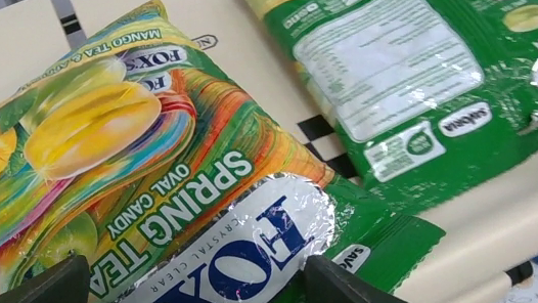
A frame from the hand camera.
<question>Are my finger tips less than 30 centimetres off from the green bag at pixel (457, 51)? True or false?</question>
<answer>True</answer>
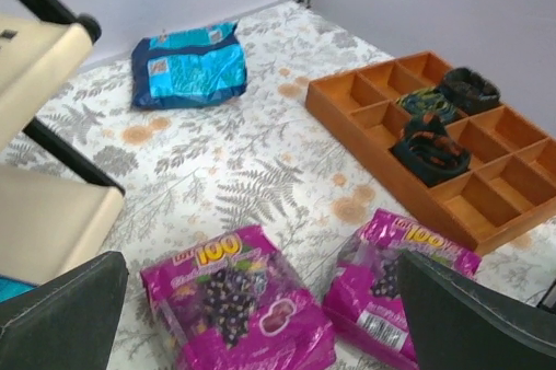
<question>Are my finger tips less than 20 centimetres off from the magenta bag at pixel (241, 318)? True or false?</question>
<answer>False</answer>
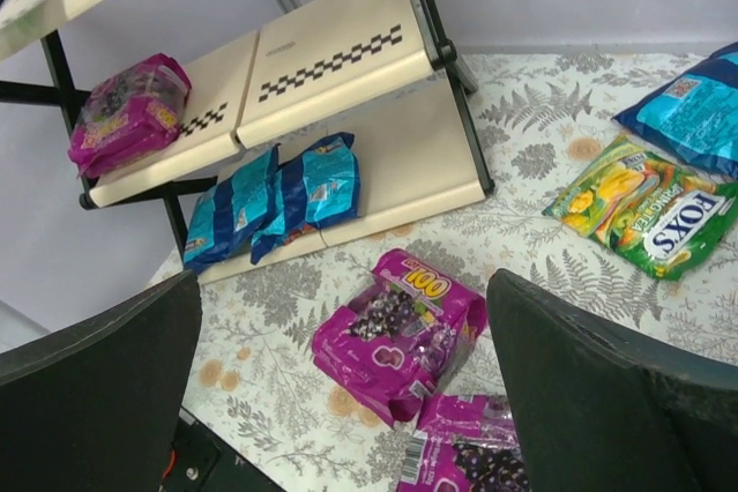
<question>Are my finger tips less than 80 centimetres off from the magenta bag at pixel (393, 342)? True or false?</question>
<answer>True</answer>
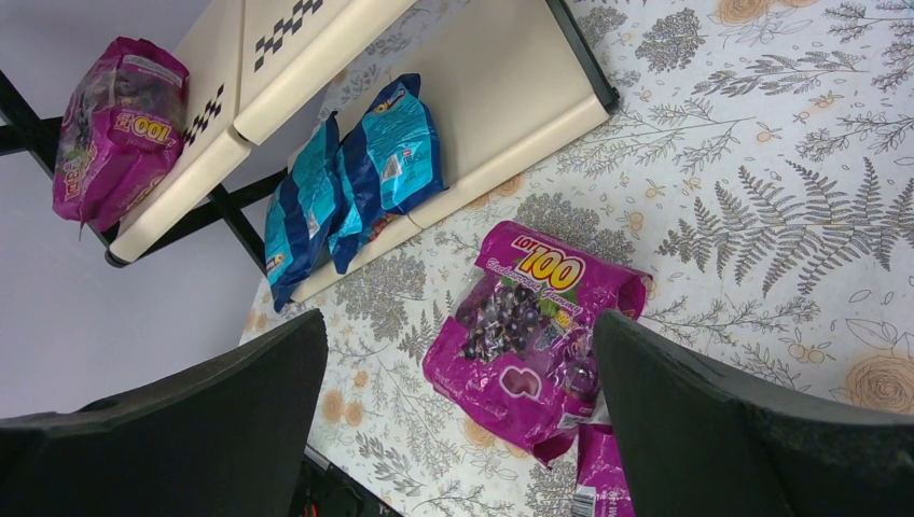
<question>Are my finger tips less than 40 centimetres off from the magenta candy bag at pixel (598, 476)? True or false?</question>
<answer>True</answer>
